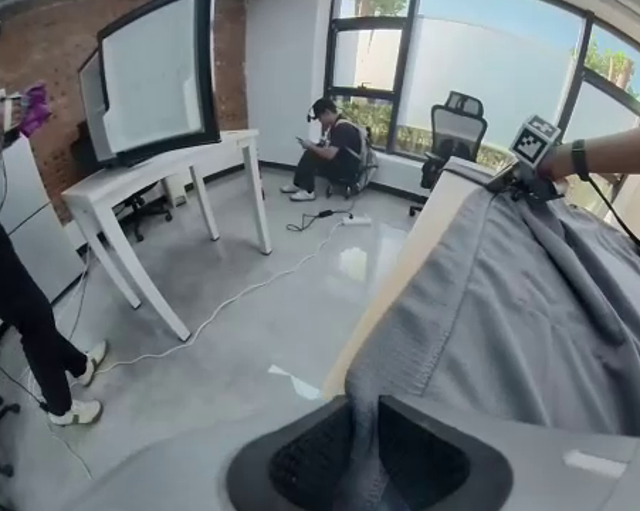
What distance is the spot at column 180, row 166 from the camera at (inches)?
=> around 29.6 in
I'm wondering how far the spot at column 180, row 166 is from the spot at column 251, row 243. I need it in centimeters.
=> around 88.3 cm
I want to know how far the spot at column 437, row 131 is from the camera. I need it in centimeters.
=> around 149.3 cm
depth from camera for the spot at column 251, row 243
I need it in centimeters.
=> around 159.9 cm
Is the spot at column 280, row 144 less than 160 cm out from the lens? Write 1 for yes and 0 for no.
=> 0
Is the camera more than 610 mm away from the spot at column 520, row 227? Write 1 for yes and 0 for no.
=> 0
